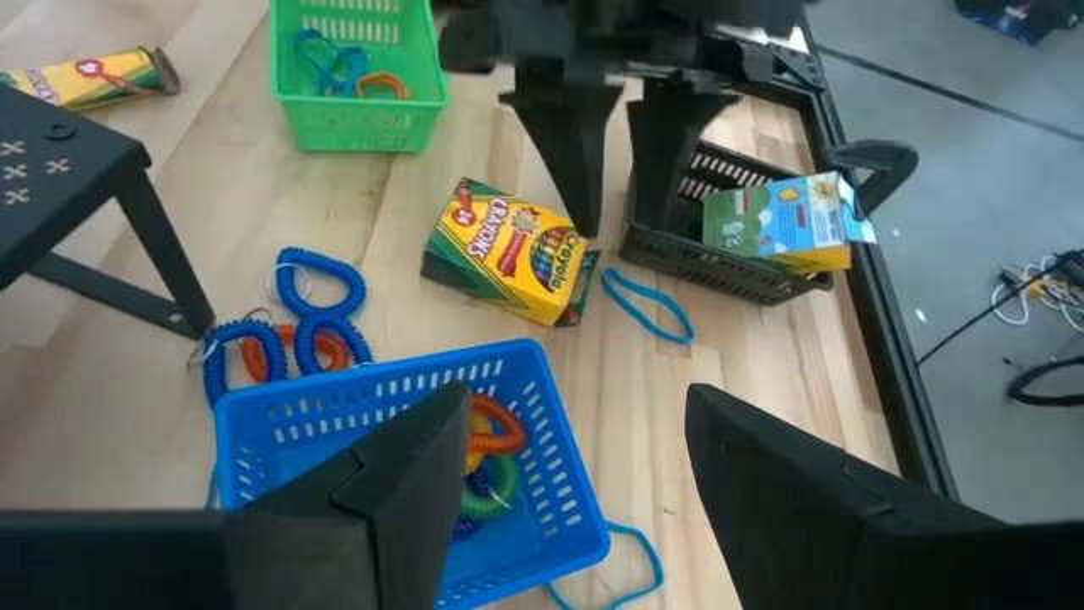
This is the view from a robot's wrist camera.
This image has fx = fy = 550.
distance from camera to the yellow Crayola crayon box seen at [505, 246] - 357 millimetres
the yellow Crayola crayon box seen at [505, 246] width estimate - 96 millimetres
